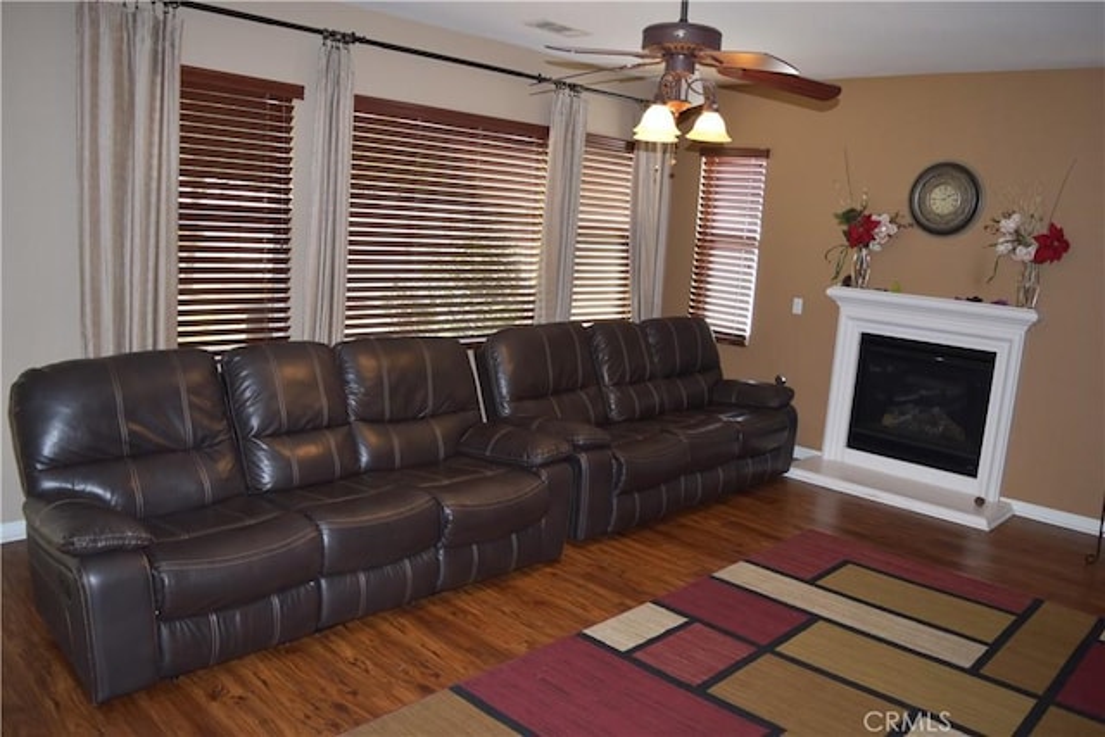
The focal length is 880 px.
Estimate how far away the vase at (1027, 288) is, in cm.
559.0
